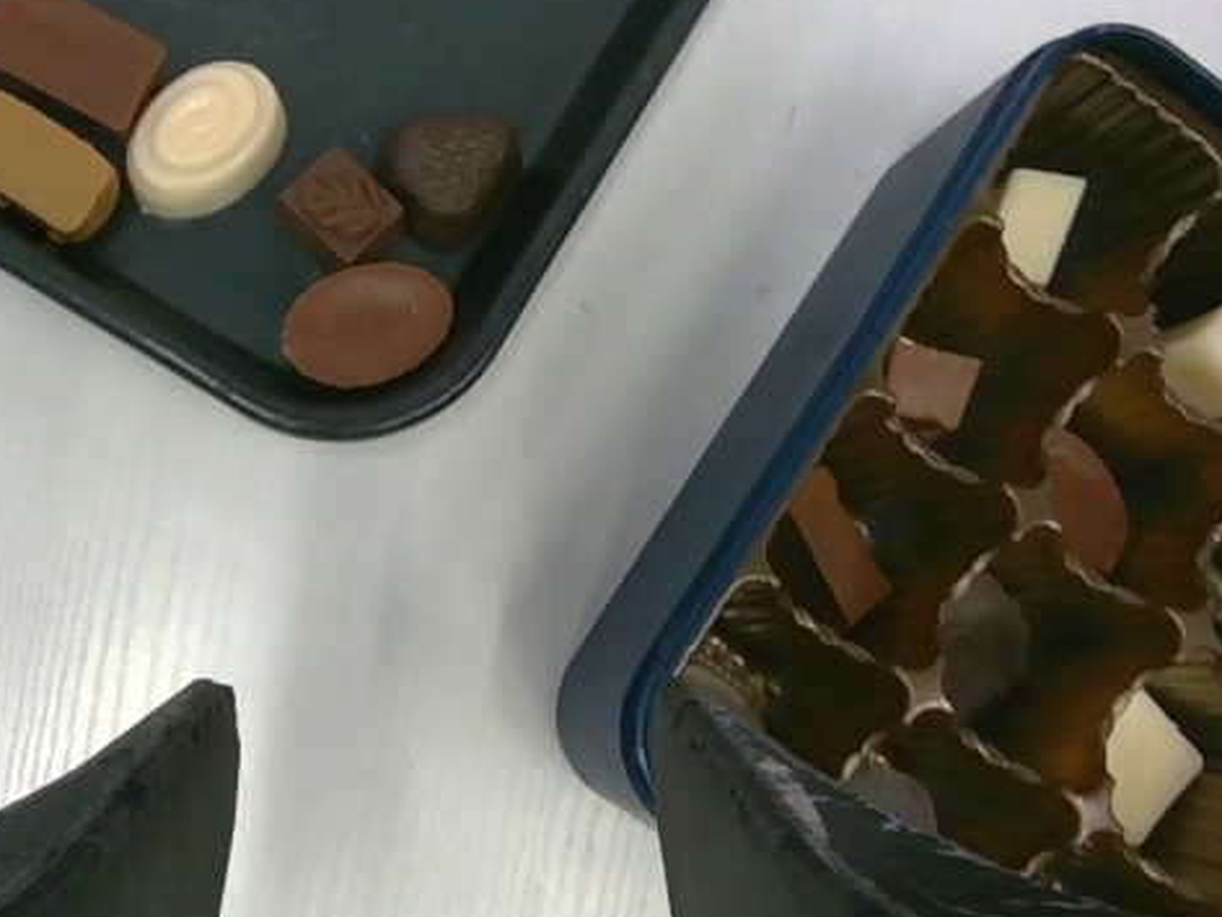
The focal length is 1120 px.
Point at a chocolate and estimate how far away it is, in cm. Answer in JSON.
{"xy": [451, 159], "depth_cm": 24.0}
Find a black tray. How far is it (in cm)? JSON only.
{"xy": [397, 29], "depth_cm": 25.6}
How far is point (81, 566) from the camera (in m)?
0.241
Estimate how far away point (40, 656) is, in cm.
23.9
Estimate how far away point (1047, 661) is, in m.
0.245
